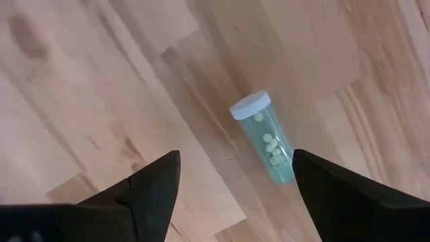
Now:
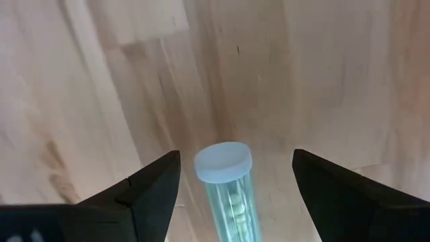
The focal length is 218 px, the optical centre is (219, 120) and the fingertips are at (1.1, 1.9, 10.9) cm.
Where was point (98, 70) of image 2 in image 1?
[148, 77]
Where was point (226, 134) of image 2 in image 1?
[246, 90]
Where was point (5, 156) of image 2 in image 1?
[98, 160]
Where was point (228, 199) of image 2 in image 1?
[262, 138]
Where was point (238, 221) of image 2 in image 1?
[276, 154]
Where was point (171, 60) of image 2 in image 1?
[194, 52]
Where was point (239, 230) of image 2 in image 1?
[279, 162]
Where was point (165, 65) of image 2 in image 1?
[190, 57]
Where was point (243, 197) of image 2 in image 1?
[273, 131]
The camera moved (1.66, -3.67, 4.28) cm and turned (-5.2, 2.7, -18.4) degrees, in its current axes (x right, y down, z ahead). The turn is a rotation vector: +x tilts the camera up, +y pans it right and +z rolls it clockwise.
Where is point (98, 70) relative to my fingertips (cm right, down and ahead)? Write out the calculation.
Match in image 1: (148, 77)
Lens distortion: small
With the camera's turn undone = (148, 77) rotated by (5.2, -2.7, 18.4) degrees = (156, 33)
Shift in x = 156 - 98 = 58 px
Pixels from centre = 156 - 219 = -63 px
Depth = (focal length * move right - pixels from centre * move ahead) / shift = (218 * 1.66 - (-63) * 4.28) / 58 = (361.88 - (-269.64)) / 58 = 631.52 / 58 = 10.9 cm
Right of the camera = (x - centre x) * depth / focal length = (98 - 219) * 10.9 / 218 = -6.1 cm
Down from the camera = (y - centre y) * depth / focal length = (70 - 120) * 10.9 / 218 = -2.5 cm
Offset = (right, down, depth) - fingertips = (-6.1, -2.5, 10.9) - (1.1, 1.9, 10.9) = (-7.2, -4.4, 0.0) cm
If I closed now, would that point be between the fingertips? no
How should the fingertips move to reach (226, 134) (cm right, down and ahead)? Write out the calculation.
Match in image 1: (246, 90)
Lens distortion: small
With the camera's turn undone = (246, 90) rotated by (5.2, -2.7, 18.4) degrees = (247, 79)
Shift in y = 79 - 134 = -55 px
Pixels from centre = 79 - 120 = -41 px
Depth = (focal length * move down - pixels from centre * move ahead) / shift = (218 * (-3.67) - (-41) * 4.28) / (-55) = (-800.06 - (-175.48)) / (-55) = -624.58 / (-55) = 11.4 cm
Right of the camera = (x - centre x) * depth / focal length = (226 - 219) * 11.4 / 218 = 0.4 cm
Down from the camera = (y - centre y) * depth / focal length = (134 - 120) * 11.4 / 218 = 0.7 cm
Offset = (right, down, depth) - fingertips = (0.4, 0.7, 11.4) - (1.1, 1.9, 10.9) = (-0.7, -1.2, 0.5) cm
If I closed now, would that point be between the fingertips? maybe
